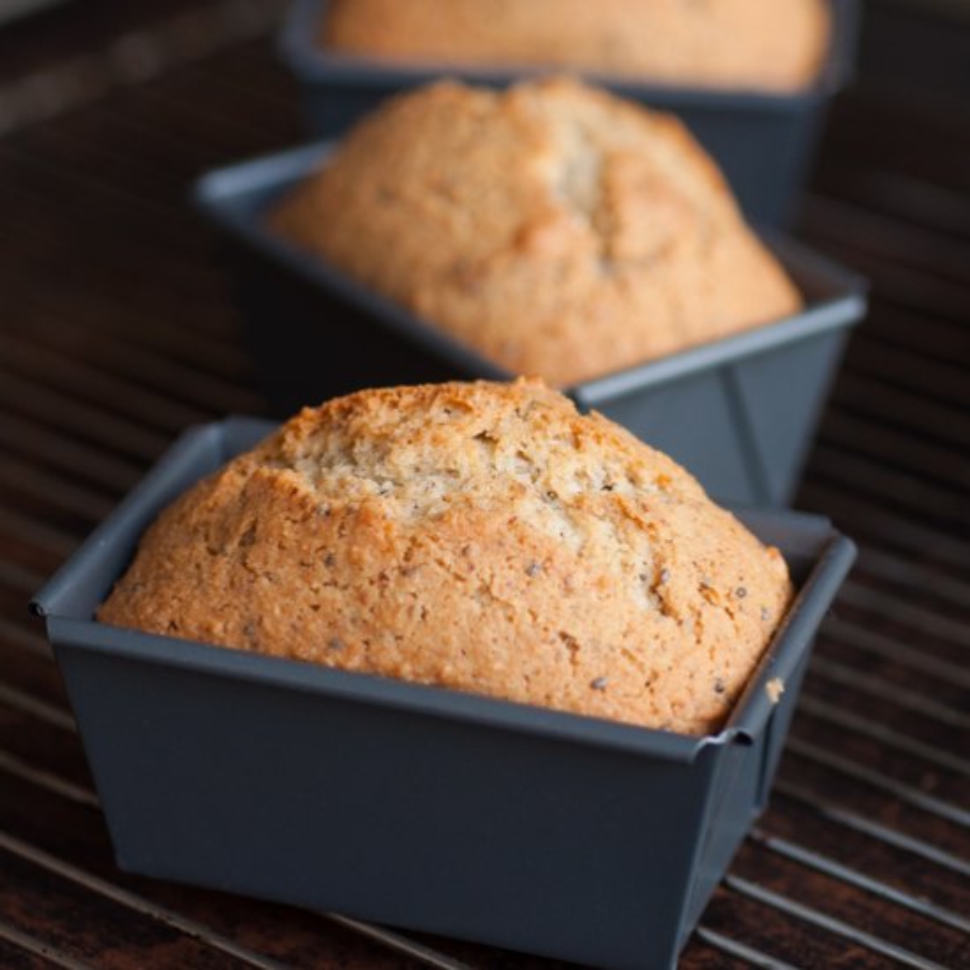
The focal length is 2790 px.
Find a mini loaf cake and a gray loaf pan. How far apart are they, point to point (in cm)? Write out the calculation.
Mini loaf cake: at (470, 559), depth ~ 34.7 cm
Gray loaf pan: at (662, 402), depth ~ 41.6 cm
Difference across the image ~ 3.6 cm
Depth difference = 41.6 - 34.7 = 6.9 cm
Total distance = sqrt(difference across the image**2 + depth difference**2) = sqrt(3.6**2 + 6.9**2) = 7.8 cm
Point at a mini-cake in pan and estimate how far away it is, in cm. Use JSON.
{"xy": [542, 272], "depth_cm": 42.8}
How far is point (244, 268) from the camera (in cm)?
45.5
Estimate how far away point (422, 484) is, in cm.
35.6
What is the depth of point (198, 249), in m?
0.548
